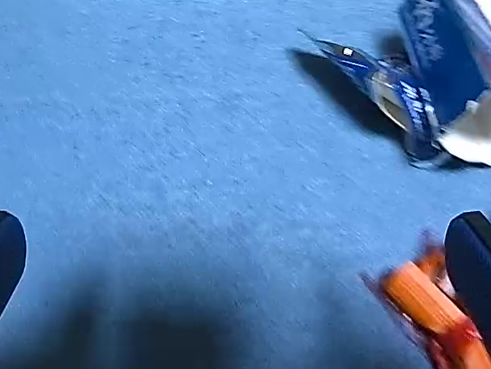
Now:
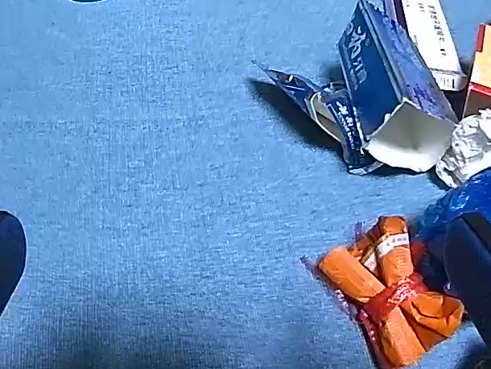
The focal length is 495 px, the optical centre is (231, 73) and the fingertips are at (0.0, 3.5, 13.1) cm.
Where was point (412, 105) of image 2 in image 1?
out of view
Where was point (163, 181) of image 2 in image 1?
[192, 177]
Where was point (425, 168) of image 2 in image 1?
out of view
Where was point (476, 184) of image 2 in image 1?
out of view
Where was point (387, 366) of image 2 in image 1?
out of view
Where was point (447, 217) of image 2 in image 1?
out of view
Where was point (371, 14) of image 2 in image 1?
out of view
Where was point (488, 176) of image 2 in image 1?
out of view
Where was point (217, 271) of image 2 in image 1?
[259, 292]
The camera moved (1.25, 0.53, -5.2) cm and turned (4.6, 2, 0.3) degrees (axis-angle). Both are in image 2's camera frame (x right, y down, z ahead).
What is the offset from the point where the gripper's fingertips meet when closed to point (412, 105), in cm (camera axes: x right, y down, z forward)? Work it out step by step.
In image 1: out of view, so can't triangulate
Depth by eye ≈ 22.4 cm
Right of the camera ≈ 8.6 cm
Down from the camera ≈ 1.5 cm
Offset = (right, down, depth) - fingertips = (8.6, 1.5, 22.4) - (0.0, 3.5, 13.1) = (8.6, -2.0, 9.3) cm
Would the fingertips close on that exact spot? no
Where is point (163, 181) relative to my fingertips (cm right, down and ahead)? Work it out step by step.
In image 1: (192, 177)
Lens distortion: small
Corrected for the turn = (192, 177) rotated by (-4.6, -2, -0.3) degrees = (174, 220)
Parallax in y = 220 - 181 = 39 px
Pixels from centre = 220 - 73 = 147 px
Depth = (focal length × move down - pixels from centre × move ahead) / parallax = (495 × 0.53 - 147 × (-5.2)) / 39 = (262.35 - (-764.4)) / 39 = 1026.75 / 39 = 26.3 cm
Right of the camera ≈ -3.7 cm
Down from the camera ≈ 5.9 cm
Offset = (right, down, depth) - fingertips = (-3.7, 5.9, 26.3) - (0.0, 3.5, 13.1) = (-3.7, 2.4, 13.2) cm
Would the fingertips close on that exact spot? no
